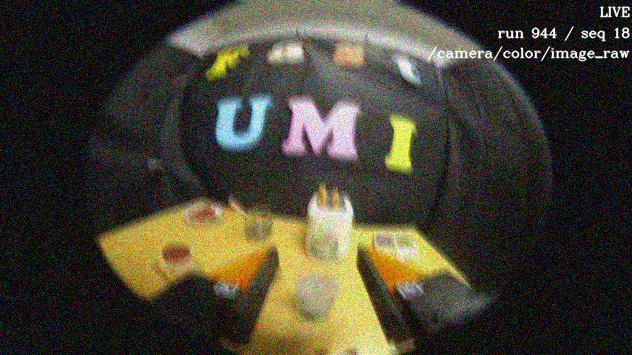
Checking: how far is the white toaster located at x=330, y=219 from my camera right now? around 37.7 cm
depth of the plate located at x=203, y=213 around 55.4 cm
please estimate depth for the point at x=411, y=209 around 74.5 cm
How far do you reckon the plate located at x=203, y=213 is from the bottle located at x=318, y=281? around 65.3 cm
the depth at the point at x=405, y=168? around 71.2 cm
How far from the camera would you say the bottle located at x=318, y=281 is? around 13.8 cm
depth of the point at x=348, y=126 around 68.4 cm
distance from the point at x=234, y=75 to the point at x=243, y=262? around 111.4 cm
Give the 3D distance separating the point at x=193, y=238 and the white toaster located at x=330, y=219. around 46.0 cm
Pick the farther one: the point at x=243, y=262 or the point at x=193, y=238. the point at x=193, y=238
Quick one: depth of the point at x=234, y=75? around 66.0 cm
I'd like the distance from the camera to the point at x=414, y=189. around 72.9 cm
